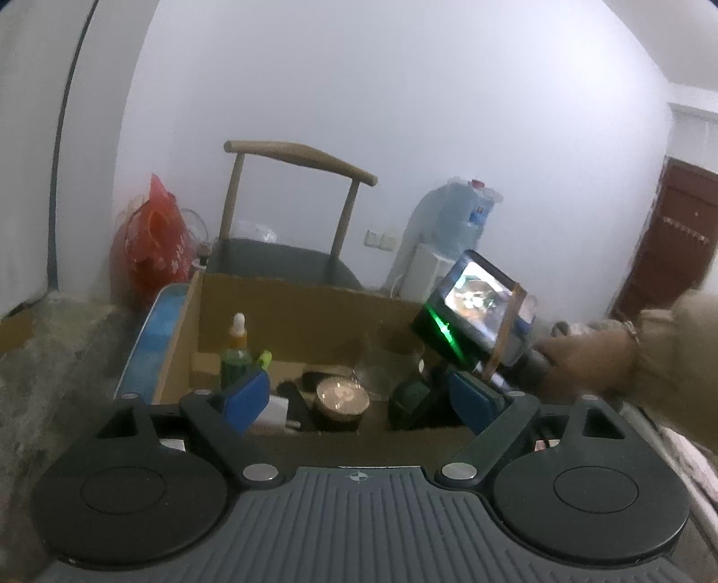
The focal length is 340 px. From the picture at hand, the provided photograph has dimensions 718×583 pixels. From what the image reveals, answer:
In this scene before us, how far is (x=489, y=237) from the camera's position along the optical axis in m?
1.838

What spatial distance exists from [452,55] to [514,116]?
1.608ft

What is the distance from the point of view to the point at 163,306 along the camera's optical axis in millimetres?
429

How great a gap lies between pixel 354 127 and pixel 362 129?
0.042 metres

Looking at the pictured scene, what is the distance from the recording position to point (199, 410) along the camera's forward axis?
8.4cm

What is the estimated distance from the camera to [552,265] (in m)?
2.061

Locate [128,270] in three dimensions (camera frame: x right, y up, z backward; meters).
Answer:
(-0.845, 0.094, -0.998)

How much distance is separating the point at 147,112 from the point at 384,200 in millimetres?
1182

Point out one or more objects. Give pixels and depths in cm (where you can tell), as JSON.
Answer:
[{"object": "red bag", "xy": [155, 237], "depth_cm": 96.5}, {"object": "cardboard box", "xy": [287, 305], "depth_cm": 38.7}, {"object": "green bottle", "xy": [411, 398]}, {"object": "dark door", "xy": [673, 233]}, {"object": "wooden chair", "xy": [287, 250], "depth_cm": 92.9}, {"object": "water dispenser", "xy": [453, 224]}]

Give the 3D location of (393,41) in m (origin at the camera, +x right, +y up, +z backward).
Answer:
(0.143, 1.205, -1.248)

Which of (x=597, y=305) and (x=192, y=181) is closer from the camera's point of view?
(x=192, y=181)

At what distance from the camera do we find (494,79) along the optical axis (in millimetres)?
1411

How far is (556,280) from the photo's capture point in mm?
2137

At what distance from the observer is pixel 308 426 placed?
31.0 cm

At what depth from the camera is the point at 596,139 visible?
1.686 m

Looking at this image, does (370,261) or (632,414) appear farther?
(370,261)

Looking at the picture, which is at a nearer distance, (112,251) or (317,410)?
(317,410)

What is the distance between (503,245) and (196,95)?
184.8 centimetres
